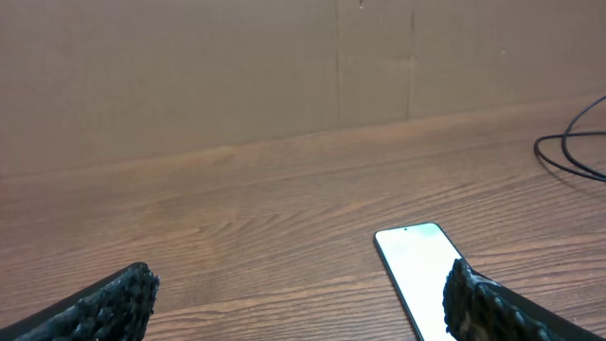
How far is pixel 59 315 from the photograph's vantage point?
6.2cm

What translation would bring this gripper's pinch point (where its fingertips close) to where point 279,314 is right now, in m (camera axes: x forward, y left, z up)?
(0.185, 0.021, -0.097)

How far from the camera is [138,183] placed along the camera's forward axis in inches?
20.57

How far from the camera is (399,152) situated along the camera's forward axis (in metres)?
0.526

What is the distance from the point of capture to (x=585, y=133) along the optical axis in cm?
52.0

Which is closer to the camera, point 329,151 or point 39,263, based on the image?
point 39,263

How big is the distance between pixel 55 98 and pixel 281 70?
408 mm

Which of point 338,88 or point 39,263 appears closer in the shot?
point 39,263

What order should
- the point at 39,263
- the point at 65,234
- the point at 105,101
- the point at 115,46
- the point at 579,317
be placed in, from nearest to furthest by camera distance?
the point at 579,317 → the point at 39,263 → the point at 65,234 → the point at 115,46 → the point at 105,101

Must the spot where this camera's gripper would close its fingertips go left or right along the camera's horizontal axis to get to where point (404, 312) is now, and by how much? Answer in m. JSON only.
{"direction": "right", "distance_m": 0.090}

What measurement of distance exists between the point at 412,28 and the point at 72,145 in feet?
2.248

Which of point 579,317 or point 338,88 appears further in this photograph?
point 338,88

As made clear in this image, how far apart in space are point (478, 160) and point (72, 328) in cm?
52.8

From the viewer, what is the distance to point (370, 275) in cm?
30.9

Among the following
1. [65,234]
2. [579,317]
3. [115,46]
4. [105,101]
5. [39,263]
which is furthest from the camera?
[105,101]

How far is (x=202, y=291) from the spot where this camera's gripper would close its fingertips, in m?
0.255

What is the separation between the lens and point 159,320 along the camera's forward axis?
286 millimetres

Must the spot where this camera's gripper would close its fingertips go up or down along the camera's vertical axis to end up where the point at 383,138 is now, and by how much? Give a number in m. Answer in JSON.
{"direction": "up", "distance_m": 0.095}

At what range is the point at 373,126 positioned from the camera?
635 millimetres

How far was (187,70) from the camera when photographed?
0.553m

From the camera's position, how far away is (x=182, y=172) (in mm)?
538

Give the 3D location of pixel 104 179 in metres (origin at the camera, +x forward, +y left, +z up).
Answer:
(0.545, 0.355, -0.015)

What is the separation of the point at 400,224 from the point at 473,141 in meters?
0.274

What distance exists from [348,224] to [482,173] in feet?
0.735

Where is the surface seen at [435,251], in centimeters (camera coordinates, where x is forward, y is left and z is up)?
(31.8, -13.7, -8.3)

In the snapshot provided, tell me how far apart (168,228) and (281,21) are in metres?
0.391

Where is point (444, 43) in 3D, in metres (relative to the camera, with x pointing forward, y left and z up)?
(0.595, -0.275, 0.250)
